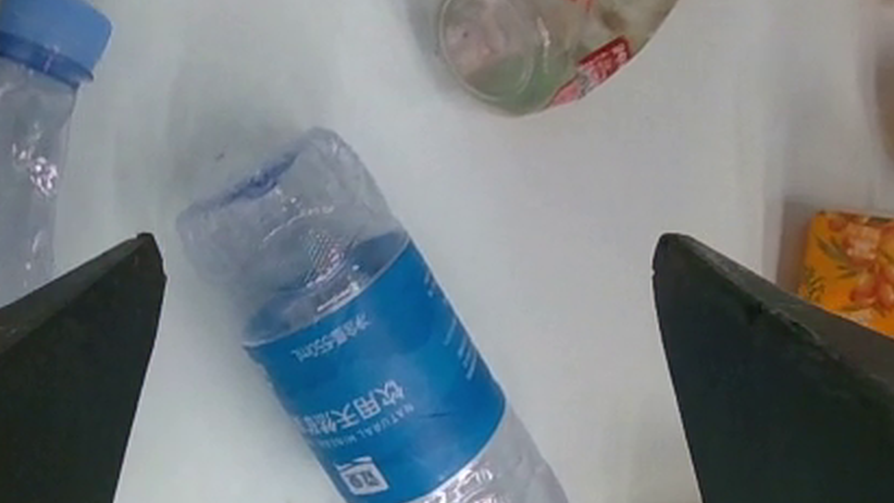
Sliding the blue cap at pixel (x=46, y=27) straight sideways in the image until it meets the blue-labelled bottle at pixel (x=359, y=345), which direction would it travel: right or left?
Right.
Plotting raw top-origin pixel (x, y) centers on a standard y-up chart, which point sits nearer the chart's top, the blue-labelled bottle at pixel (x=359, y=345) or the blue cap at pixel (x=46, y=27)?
The blue-labelled bottle.
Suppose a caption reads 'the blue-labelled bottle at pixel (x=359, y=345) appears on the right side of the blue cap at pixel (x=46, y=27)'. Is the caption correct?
Yes.
